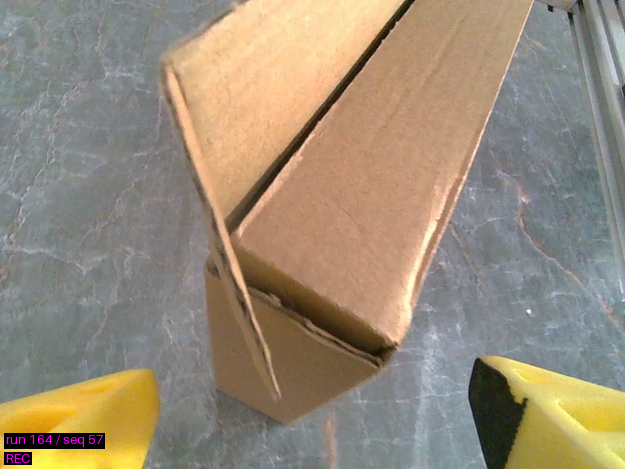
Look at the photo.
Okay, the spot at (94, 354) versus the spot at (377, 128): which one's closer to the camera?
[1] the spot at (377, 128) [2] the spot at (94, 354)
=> [1] the spot at (377, 128)
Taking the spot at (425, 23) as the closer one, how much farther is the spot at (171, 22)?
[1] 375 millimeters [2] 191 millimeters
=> [2] 191 millimeters
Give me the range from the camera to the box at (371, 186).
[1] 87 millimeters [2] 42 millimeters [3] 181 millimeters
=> [1] 87 millimeters
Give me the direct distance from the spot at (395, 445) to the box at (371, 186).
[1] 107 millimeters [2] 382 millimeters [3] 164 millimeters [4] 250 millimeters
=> [3] 164 millimeters
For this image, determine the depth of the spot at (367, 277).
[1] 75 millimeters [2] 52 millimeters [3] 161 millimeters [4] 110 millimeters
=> [1] 75 millimeters
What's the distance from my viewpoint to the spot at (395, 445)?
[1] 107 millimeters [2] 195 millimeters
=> [2] 195 millimeters
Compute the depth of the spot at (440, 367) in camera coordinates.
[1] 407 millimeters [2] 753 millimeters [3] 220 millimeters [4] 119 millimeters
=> [3] 220 millimeters
